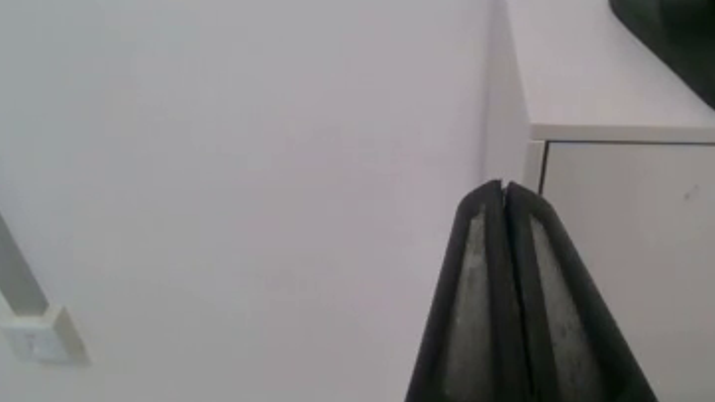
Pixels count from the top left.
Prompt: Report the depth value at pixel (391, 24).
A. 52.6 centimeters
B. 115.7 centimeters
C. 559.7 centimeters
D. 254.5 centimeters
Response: A. 52.6 centimeters

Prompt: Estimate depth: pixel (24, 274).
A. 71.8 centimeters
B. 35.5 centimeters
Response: A. 71.8 centimeters

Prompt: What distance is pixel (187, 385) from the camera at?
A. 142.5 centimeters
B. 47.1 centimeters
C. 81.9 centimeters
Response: C. 81.9 centimeters

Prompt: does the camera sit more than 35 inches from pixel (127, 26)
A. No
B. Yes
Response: A. No

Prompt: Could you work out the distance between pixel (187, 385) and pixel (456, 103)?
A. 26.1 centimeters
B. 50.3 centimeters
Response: B. 50.3 centimeters

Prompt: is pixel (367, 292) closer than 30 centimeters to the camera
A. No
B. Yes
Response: A. No

